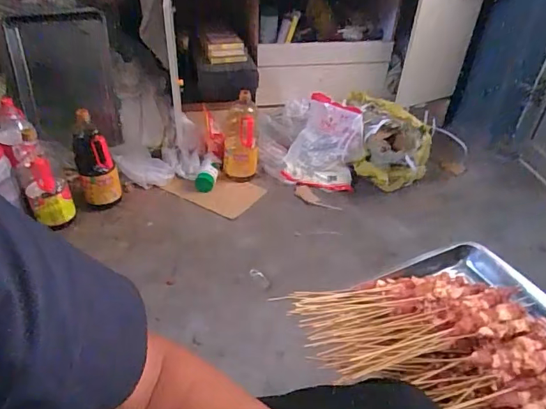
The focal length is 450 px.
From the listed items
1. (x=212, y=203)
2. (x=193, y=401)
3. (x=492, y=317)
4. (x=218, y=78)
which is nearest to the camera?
(x=193, y=401)

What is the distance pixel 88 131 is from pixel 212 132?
1.407 feet

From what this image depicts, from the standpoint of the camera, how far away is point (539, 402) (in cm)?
53.6

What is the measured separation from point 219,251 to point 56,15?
87.1cm

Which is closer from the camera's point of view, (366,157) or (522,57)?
(366,157)

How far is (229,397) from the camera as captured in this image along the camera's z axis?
1.048ft

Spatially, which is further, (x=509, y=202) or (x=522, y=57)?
(x=522, y=57)

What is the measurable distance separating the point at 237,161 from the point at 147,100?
367 millimetres

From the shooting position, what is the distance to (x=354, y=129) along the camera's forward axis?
1447 mm

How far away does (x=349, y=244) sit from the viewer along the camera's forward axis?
1256mm

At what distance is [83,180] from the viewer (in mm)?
1269

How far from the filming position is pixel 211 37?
142.6 centimetres

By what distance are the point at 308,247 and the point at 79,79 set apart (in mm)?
897

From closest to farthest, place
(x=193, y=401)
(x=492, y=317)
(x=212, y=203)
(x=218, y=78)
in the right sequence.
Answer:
(x=193, y=401) < (x=492, y=317) < (x=212, y=203) < (x=218, y=78)

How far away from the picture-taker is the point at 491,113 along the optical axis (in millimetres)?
1677

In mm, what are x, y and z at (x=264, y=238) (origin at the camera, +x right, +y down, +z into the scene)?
(-27, 100, 1254)

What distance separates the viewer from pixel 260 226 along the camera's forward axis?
130.8 centimetres

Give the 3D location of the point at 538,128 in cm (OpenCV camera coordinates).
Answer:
(86.2, -24.1, 153.8)

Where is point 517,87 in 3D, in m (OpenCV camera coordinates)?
(0.830, -0.394, 1.619)

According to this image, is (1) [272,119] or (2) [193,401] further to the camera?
(1) [272,119]

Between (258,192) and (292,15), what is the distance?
555 mm

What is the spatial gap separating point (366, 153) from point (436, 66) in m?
0.460

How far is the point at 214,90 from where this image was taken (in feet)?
5.169
